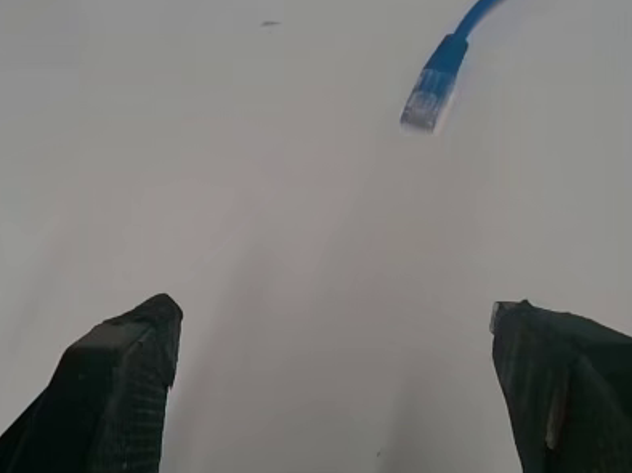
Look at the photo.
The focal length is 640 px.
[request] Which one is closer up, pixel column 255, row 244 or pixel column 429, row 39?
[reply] The nearer one is pixel column 255, row 244.
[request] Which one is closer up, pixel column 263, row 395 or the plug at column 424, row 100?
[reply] The nearer one is pixel column 263, row 395.
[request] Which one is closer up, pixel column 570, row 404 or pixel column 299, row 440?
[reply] The nearer one is pixel column 570, row 404.
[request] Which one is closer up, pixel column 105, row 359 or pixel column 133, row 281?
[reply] The nearer one is pixel column 105, row 359.
